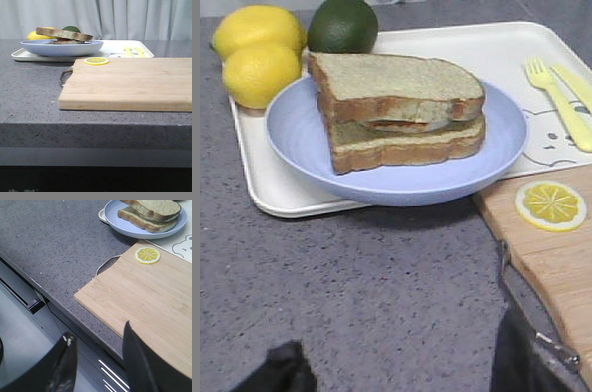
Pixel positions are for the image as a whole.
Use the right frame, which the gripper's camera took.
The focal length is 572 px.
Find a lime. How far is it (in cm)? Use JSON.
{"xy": [343, 23], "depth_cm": 56.3}
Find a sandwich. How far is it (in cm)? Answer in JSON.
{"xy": [398, 108], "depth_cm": 44.8}
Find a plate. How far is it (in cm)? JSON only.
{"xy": [302, 140], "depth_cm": 50.8}
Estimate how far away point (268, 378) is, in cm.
9.9
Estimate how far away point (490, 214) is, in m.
0.46
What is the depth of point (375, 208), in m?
0.47
